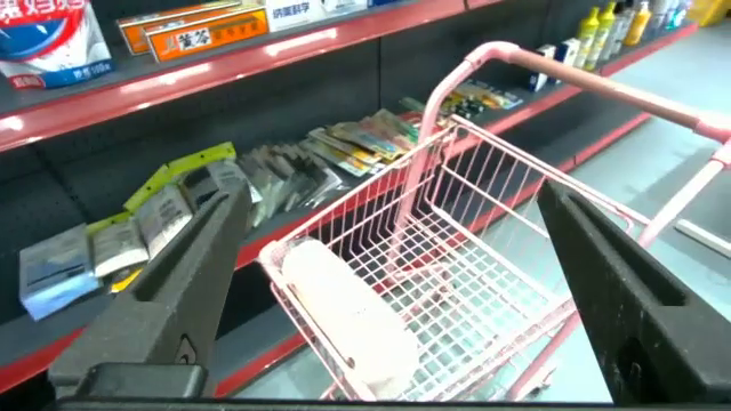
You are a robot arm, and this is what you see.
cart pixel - 594,83
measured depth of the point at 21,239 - 873 millimetres.
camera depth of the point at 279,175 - 936 millimetres.
